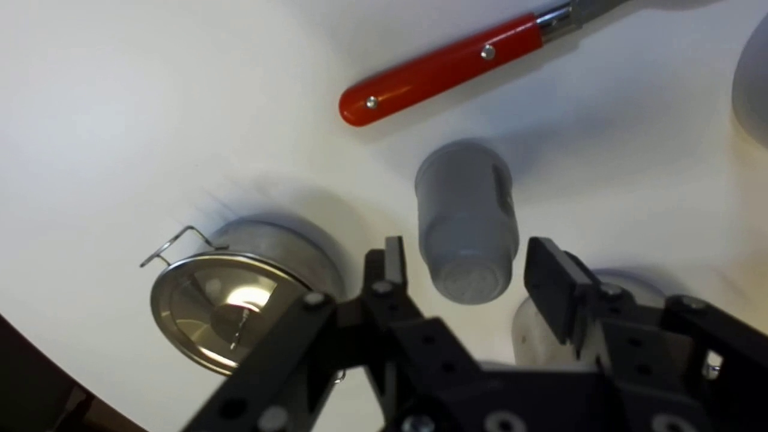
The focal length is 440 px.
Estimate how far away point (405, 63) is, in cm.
18.7
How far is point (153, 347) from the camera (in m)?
0.32
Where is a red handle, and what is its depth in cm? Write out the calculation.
Location: (393, 90)
Opposite edges: (341, 113), (538, 27)
Size in pixels = sqrt((538 - 341)^2 + (113 - 27)^2) = 215 px
Actual size: about 8.6 cm
Depth = focal length * actual size / size in pixels = 440 * 8.6 / 215 = 17.6 cm
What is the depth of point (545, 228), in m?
0.23
